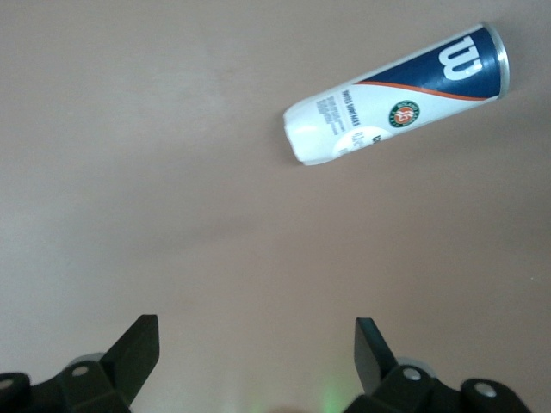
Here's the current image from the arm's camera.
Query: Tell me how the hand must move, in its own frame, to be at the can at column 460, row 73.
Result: 17.5 cm to the right, 17.3 cm up, 15.1 cm forward
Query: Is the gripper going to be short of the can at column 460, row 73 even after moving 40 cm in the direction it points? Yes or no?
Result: No
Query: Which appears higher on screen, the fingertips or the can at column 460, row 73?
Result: The can at column 460, row 73
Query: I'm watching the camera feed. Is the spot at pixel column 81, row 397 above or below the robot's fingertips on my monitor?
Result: Below
